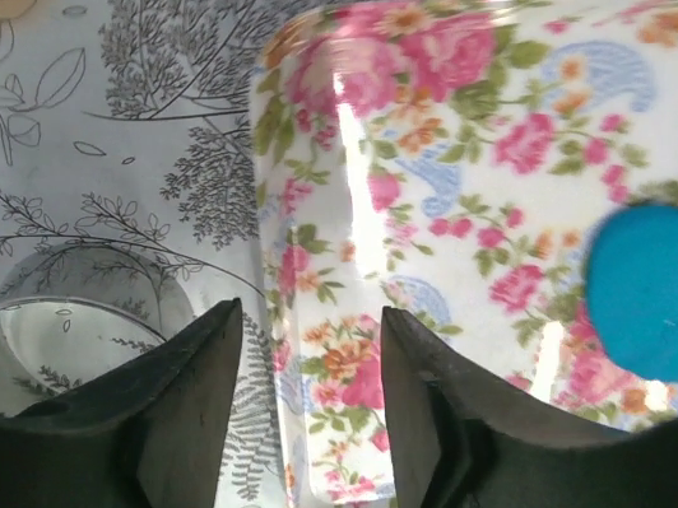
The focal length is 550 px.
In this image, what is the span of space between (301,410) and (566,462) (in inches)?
6.99

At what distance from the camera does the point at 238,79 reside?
15.6 cm

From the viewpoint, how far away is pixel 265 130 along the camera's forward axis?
15.2 cm

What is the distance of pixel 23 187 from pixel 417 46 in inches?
4.86

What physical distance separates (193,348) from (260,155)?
67 millimetres

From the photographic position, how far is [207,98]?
157mm

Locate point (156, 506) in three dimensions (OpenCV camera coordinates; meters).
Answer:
(-0.027, 0.037, 0.080)

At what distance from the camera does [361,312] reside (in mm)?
199

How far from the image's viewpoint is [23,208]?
16.2cm

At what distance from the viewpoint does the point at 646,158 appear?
186mm

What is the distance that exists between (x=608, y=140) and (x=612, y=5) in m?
0.043

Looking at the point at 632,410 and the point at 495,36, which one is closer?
the point at 495,36

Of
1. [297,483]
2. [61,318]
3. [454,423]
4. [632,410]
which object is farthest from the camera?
[632,410]

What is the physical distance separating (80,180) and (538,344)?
0.175 metres

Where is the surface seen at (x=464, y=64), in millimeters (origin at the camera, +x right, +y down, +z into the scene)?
(37, -56, 163)

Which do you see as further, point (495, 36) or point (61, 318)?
point (61, 318)

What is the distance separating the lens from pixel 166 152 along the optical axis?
6.36 inches

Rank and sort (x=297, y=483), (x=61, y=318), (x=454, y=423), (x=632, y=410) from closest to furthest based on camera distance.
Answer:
(x=454, y=423) < (x=61, y=318) < (x=297, y=483) < (x=632, y=410)

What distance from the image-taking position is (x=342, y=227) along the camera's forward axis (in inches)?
7.16

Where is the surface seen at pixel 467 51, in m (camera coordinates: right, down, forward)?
(0.037, -0.059, 0.161)

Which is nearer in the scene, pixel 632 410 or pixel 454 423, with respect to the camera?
pixel 454 423

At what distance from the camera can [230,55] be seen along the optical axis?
0.152 meters

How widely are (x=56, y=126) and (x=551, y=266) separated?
0.557 ft
